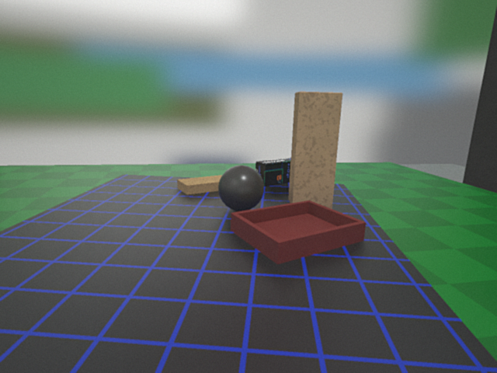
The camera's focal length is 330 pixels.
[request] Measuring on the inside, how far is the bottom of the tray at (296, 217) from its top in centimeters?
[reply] around 1.1 centimetres
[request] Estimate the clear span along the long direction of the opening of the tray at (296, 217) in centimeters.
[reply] around 7.3 centimetres
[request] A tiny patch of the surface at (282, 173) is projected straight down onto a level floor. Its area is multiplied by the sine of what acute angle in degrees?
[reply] around 0 deg
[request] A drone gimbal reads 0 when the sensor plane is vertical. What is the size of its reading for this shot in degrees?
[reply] around 14 deg
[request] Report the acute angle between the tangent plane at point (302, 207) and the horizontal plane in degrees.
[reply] around 90 deg
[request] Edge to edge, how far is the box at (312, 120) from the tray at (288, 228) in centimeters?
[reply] around 1.9 centimetres
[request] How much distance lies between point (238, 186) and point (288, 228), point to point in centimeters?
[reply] around 5.8 centimetres
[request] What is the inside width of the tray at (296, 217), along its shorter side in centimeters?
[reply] around 5.6 centimetres
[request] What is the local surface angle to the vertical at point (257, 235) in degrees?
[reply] around 1 deg
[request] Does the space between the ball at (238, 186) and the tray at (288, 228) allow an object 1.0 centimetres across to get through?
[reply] yes
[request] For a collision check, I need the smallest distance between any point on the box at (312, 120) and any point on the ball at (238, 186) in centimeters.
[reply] around 2.9 centimetres
